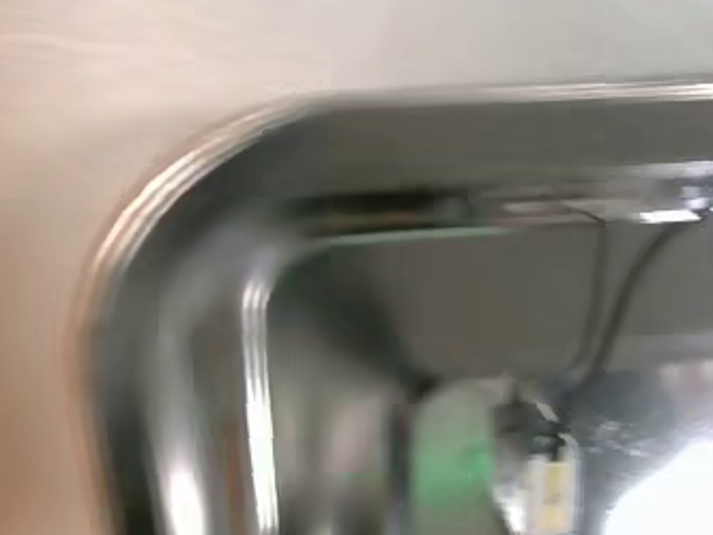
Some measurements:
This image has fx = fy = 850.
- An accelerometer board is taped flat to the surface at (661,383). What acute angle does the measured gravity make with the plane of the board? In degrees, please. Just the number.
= 89
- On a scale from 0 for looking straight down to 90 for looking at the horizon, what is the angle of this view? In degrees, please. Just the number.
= 22
